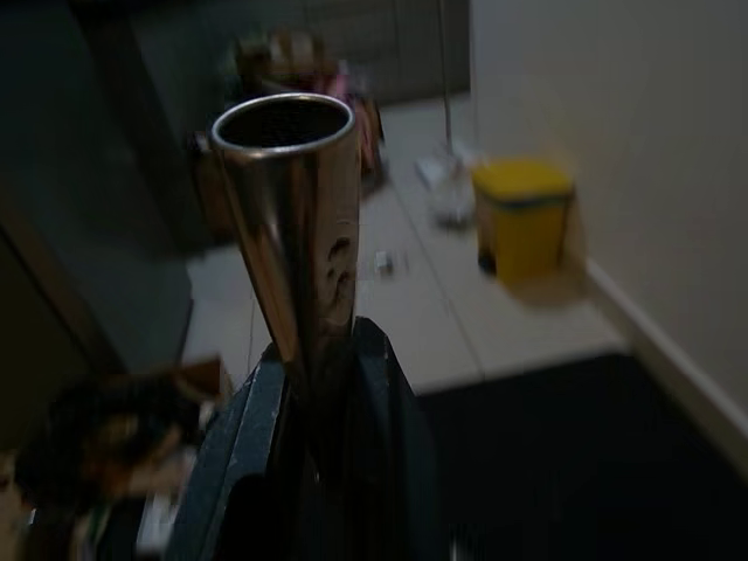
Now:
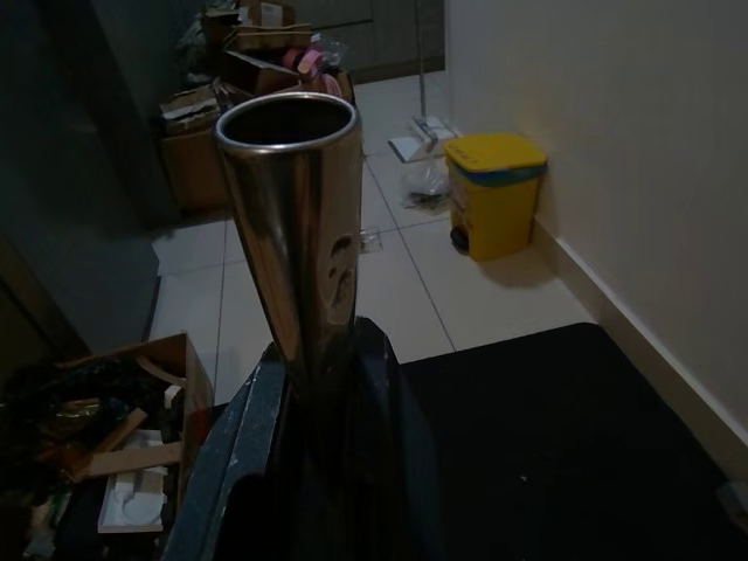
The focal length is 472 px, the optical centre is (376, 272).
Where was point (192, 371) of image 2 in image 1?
[225, 392]
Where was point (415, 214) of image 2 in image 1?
[442, 237]
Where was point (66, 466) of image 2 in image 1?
[106, 484]
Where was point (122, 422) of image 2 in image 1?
[159, 441]
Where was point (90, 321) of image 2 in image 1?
[129, 342]
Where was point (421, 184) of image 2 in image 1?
[447, 206]
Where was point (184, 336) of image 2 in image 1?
[217, 356]
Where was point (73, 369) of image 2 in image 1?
[112, 388]
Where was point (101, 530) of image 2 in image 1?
[139, 548]
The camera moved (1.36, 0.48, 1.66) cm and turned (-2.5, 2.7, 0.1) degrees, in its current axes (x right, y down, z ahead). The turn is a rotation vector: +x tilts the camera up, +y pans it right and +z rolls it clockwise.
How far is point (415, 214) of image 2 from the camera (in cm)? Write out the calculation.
Match in image 1: (442, 237)
Lens distortion: small
With the camera's turn undone = (442, 237) rotated by (2.5, -2.7, -0.1) degrees = (420, 216)
Disparity in x = 420 - 415 = 5 px, too small to triangulate
Estimated depth ~ 150.0 cm
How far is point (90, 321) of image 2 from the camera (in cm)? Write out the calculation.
Match in image 1: (129, 342)
Lens distortion: small
With the camera's turn undone = (129, 342) rotated by (2.5, -2.7, -0.1) degrees = (102, 323)
Disparity in x = 102 - 90 = 12 px
Pixels from centre = 102 - 376 = -274 px
Depth = (focal length * move right - pixels from centre * move ahead) / disparity = (472 * 1.36 - (-274) * 1.66) / 12 = (641.92 - (-454.84)) / 12 = 1096.76 / 12 = 91.4 cm
